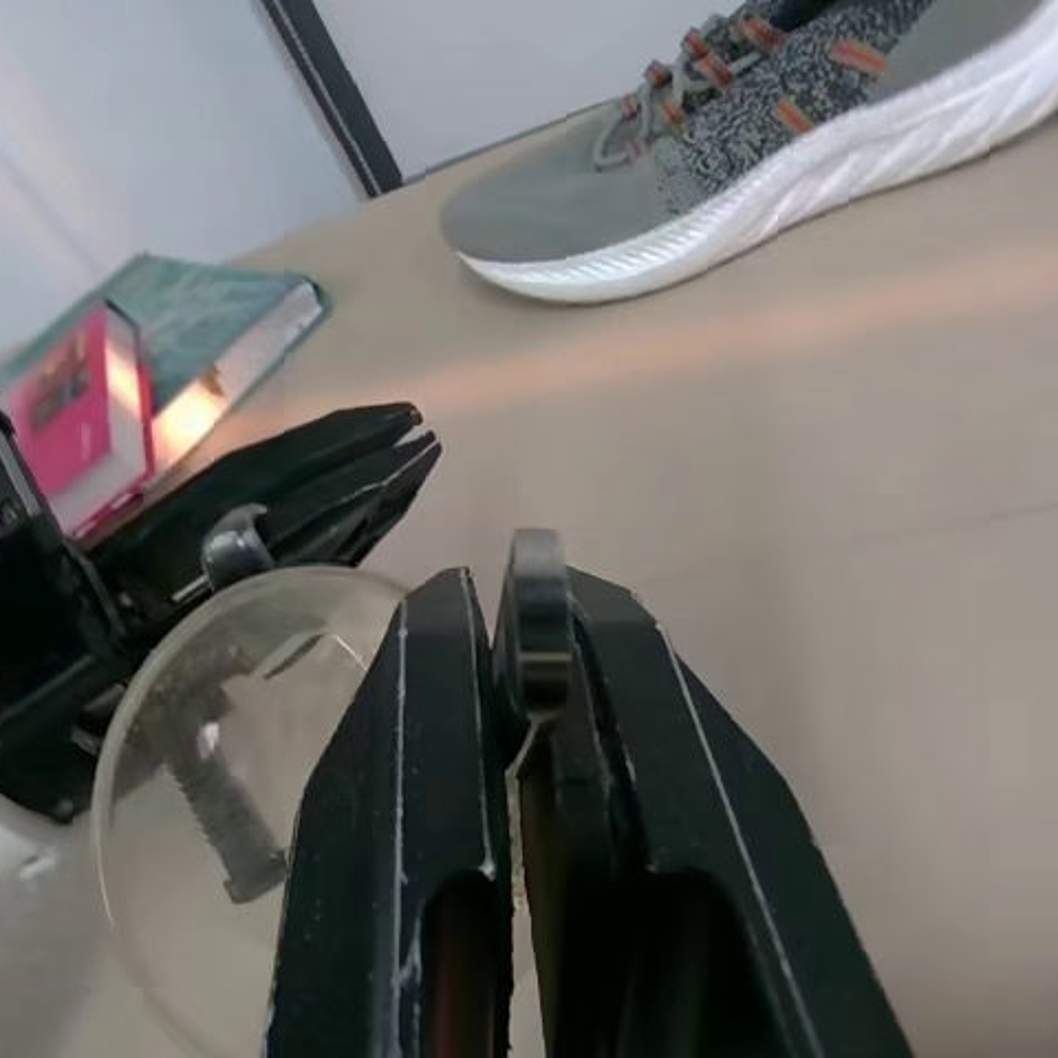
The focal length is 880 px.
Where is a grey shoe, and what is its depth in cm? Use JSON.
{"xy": [882, 93], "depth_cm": 33.1}
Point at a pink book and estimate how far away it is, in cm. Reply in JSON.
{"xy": [80, 408], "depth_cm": 45.1}
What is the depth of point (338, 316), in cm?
51.8
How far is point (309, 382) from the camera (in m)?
0.483
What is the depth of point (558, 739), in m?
0.068
